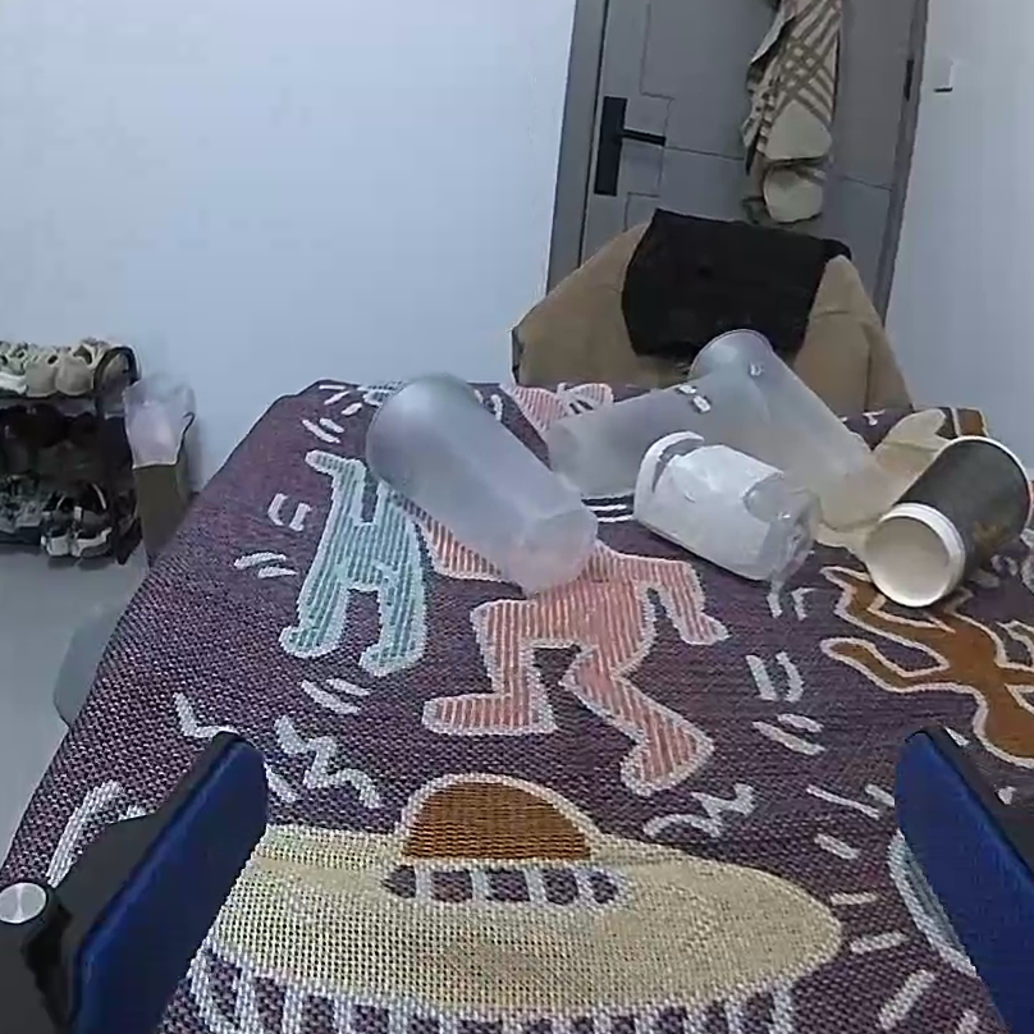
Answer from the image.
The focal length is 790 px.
**Quick one: is the frosted plastic cup at column 431, row 439 under 1 in wide?**
no

**Please compare the frosted plastic cup at column 431, row 439 and the patterned cloth at column 580, row 993 and say which is nearer to the camera.**
the patterned cloth

